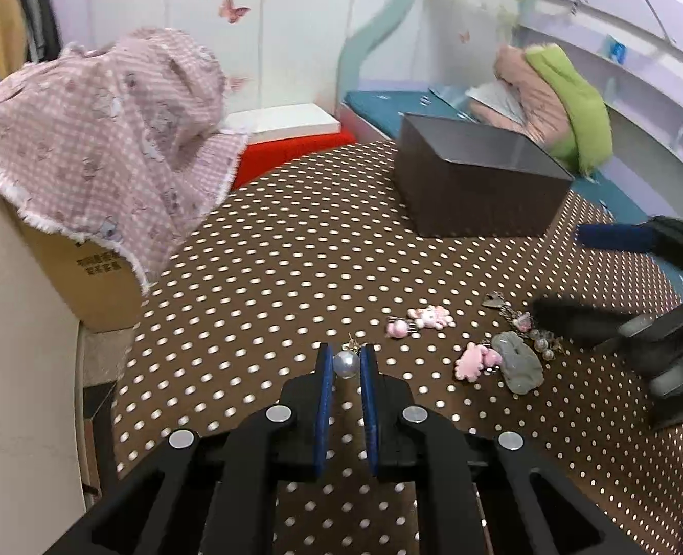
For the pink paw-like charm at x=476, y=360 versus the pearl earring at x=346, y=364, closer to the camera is the pearl earring.
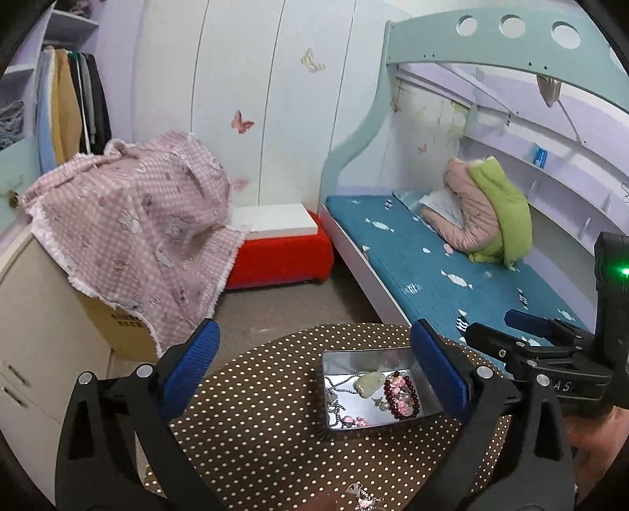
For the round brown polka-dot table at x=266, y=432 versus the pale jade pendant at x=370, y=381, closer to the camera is the round brown polka-dot table.
